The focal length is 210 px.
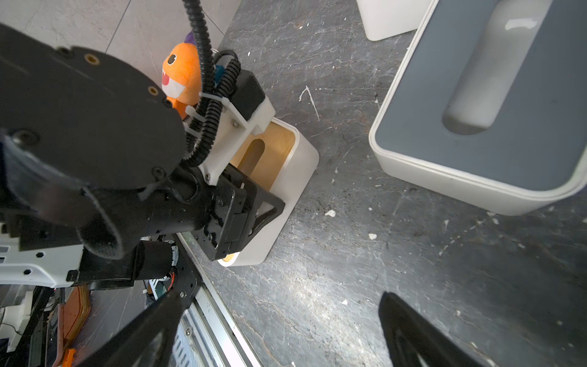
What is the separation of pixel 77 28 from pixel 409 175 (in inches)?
25.60

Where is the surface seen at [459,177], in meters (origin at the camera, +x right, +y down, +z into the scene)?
(0.125, -0.004, 0.145)

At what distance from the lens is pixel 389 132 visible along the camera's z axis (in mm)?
180

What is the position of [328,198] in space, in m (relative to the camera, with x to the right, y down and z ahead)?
(0.057, 0.017, 0.258)

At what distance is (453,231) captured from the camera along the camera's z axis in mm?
184

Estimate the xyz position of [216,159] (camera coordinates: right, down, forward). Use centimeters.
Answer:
(-5.7, -2.0, 17.5)

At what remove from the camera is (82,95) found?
0.08 m

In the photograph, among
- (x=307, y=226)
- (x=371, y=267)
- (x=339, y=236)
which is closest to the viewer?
(x=371, y=267)

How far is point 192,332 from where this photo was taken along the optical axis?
32.7 cm

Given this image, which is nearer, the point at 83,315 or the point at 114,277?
the point at 114,277

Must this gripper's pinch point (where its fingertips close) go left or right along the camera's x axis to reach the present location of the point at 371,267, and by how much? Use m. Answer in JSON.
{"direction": "right", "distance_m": 0.092}

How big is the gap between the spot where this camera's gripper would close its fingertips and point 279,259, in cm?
18.6

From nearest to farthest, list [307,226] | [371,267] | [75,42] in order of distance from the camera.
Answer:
[371,267], [307,226], [75,42]

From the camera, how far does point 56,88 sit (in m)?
0.07

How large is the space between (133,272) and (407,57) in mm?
456

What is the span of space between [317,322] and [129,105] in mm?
248

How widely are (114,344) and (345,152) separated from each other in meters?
0.25

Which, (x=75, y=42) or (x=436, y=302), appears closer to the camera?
(x=436, y=302)

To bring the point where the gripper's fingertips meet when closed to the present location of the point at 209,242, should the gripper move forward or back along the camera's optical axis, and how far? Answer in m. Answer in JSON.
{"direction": "forward", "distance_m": 0.084}

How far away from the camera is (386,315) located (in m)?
0.09

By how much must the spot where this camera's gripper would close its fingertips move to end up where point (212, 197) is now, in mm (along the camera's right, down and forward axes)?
(-63, -40, 87)

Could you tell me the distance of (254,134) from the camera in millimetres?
195

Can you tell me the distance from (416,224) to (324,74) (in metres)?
0.23

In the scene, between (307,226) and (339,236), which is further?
(307,226)

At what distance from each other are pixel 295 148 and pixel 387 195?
0.11 meters

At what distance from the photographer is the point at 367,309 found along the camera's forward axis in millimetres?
206

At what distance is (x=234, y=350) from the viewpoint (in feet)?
0.92
